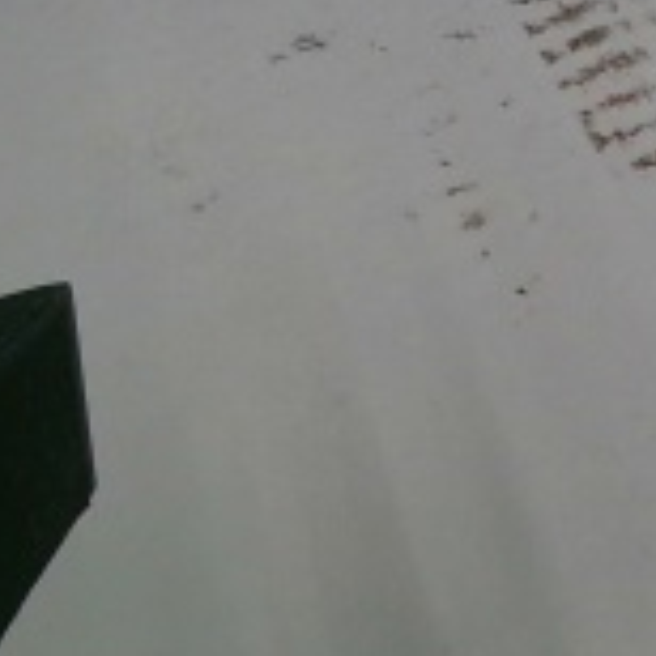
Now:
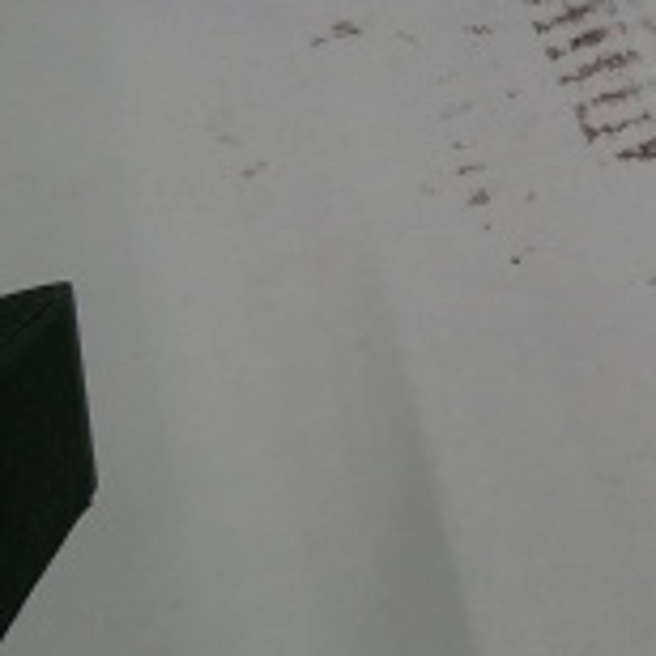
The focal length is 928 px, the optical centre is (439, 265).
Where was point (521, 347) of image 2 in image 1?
[537, 394]
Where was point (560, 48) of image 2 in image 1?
[556, 51]
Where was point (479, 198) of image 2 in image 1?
[473, 221]
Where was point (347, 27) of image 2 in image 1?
[311, 41]
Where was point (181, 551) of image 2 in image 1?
out of view
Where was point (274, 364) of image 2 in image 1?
[233, 432]
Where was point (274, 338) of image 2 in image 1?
[233, 401]
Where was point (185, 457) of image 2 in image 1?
[122, 557]
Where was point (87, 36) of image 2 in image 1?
[9, 66]
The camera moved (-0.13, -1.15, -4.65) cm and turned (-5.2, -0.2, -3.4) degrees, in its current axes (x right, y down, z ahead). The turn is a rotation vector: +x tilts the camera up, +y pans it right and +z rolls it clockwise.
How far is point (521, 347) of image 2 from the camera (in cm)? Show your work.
Match in image 1: (537, 394)
Lens distortion: small
With the camera's turn undone = (537, 394) rotated by (5.2, 0.2, 3.4) degrees = (534, 315)
Parallax in y = 315 - 347 = -32 px
Pixels from centre = 315 - 265 = 50 px
Depth = (focal length * move down - pixels from centre * move ahead) / parallax = (928 * (-1.15) - 50 * (-4.65)) / (-32) = (-1067.2 - (-232.5)) / (-32) = -834.7 / (-32) = 26.1 cm
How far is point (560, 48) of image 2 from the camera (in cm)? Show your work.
Match in image 1: (556, 51)
Lens distortion: small
With the camera's turn undone = (556, 51) rotated by (5.2, 0.2, 3.4) degrees = (578, -32)
Parallax in y = -32 - 48 = -80 px
Pixels from centre = -32 - 265 = -297 px
Depth = (focal length * move down - pixels from centre * move ahead) / parallax = (928 * (-1.15) - (-297) * (-4.65)) / (-80) = (-1067.2 - 1381.05) / (-80) = -2448.25 / (-80) = 30.6 cm
